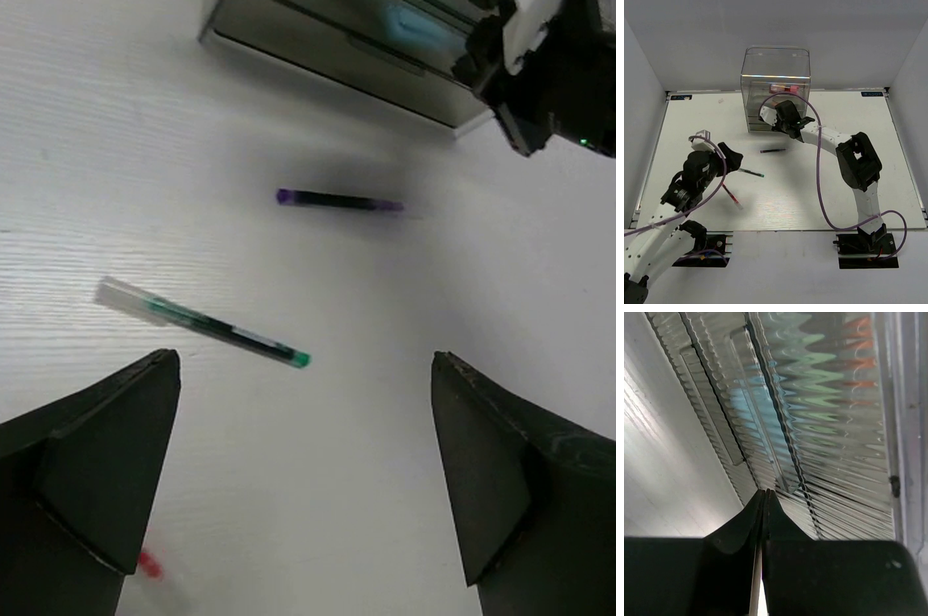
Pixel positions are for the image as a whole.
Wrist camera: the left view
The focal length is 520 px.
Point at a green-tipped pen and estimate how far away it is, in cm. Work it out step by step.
Pixel: (199, 323)
Endpoints: (97, 287), (309, 364)
Size in pixels = √((309 - 97)² + (364 - 287)²) = 226 px
Real size ≈ 14.3 cm
Depth = focal length × real size / size in pixels = 520 × 14.3 / 226 = 32.9 cm
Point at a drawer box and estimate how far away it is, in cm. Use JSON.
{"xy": [344, 42], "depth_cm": 37.6}
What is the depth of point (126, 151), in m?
0.323
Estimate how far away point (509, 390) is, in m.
0.462
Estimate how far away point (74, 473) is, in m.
0.088
